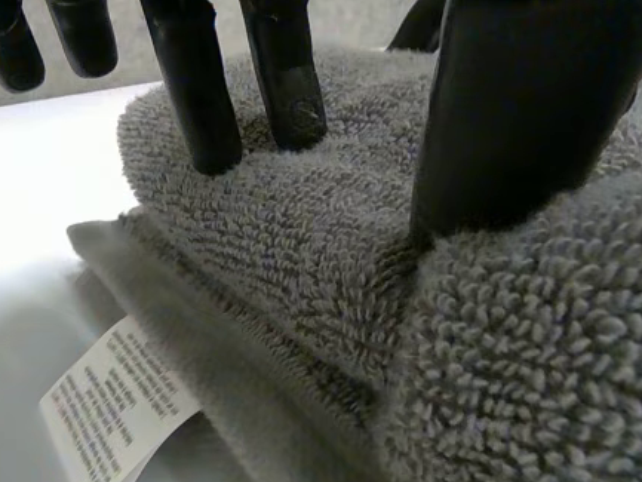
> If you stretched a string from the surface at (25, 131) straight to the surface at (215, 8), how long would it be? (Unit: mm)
346mm.
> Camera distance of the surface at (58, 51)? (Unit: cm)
61.0cm.
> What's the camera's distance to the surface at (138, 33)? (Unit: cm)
66.8cm.
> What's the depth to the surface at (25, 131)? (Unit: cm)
47.7cm.
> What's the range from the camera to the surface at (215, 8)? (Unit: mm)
732mm.
